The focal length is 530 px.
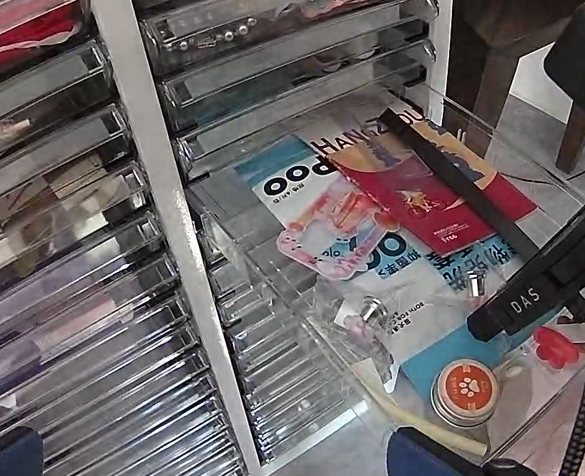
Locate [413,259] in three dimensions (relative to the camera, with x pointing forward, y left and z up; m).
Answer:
(0.350, -0.081, -0.013)

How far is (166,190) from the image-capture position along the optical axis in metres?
0.34

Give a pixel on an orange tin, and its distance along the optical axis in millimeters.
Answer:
(465, 395), 272 millimeters

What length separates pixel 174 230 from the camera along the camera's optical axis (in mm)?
369

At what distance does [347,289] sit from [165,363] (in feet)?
0.70

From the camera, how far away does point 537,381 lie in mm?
291

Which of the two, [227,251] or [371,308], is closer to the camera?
[371,308]

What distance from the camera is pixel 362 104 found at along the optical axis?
455mm

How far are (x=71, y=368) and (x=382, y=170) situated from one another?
0.29m

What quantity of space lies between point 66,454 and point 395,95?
17.53 inches

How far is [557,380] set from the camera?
0.959 feet

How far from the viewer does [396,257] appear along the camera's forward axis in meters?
0.35

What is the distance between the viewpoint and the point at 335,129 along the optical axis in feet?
1.43

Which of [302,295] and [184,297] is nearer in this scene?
[302,295]

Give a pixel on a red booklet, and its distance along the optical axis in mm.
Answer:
(436, 192), 387 mm

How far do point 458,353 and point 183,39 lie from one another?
0.793 ft

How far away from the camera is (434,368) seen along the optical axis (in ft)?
0.98

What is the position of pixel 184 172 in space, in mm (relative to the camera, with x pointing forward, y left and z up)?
(347, 70, 44)

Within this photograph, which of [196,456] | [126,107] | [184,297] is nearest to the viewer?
[126,107]
